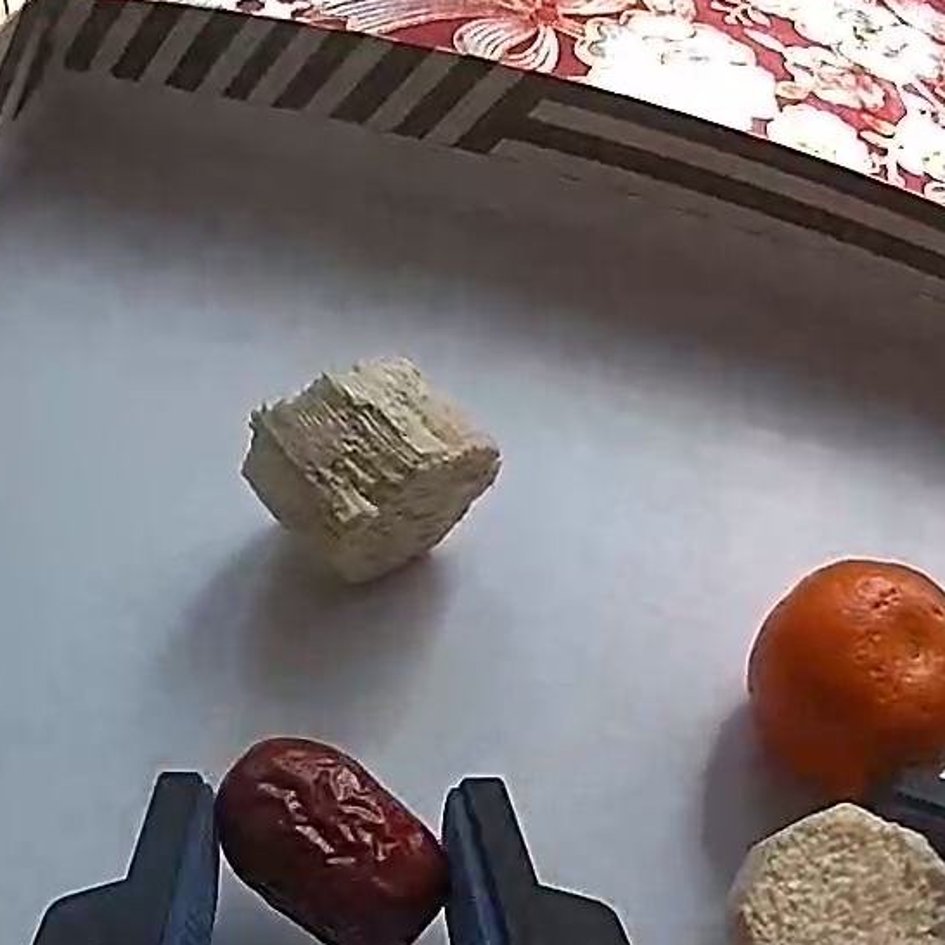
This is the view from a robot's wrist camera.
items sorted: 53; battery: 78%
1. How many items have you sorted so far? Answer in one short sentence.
I have sorted 53 items so far.
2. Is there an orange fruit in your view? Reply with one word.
Yes
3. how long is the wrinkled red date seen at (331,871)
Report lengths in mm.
28 millimetres
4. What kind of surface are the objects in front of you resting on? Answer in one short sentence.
They are resting on a plain white surface.
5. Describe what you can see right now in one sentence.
A wrinkled dark red date sits between two dark gripper jaws, with a rough pale chunk beyond it and an orange fruit and another pale piece to the right, all on a white surface with a striped border.
